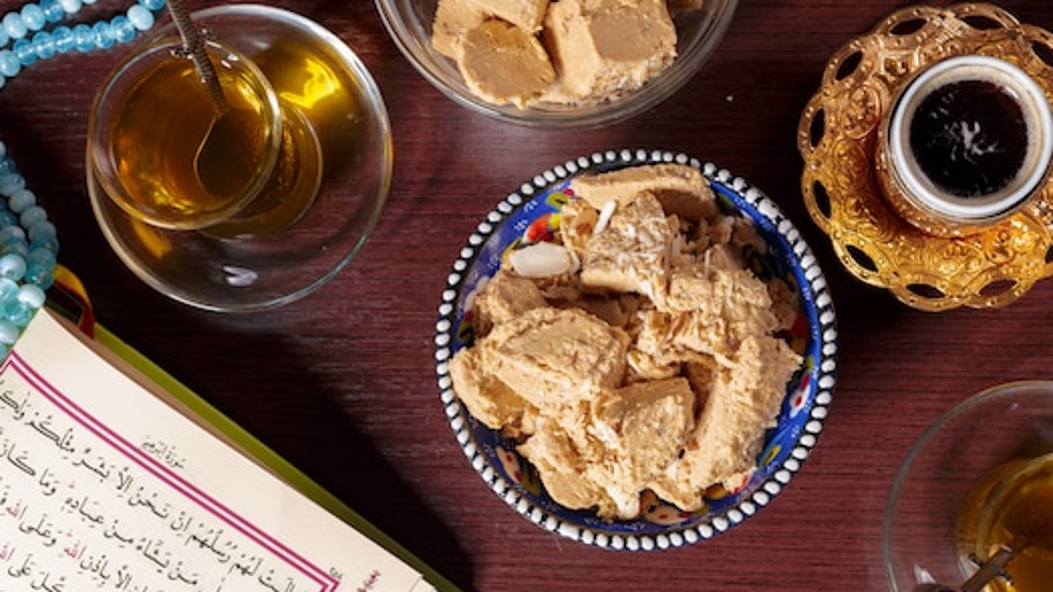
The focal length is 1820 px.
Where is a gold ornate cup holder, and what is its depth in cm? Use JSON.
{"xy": [955, 250], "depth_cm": 65.1}
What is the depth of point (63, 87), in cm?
69.2
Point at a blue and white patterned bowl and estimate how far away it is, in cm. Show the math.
Location: (778, 439)
Edge pixels: (439, 315), (826, 403)
Span in pixels = √((826 − 439)² + (403 − 315)²) = 397 px
Real span ≈ 14.3 cm
Distance = focal length × real span / span in pixels = 1820 × 14.3 / 397 = 65.6 cm
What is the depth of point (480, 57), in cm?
64.0
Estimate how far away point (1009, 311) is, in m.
0.68
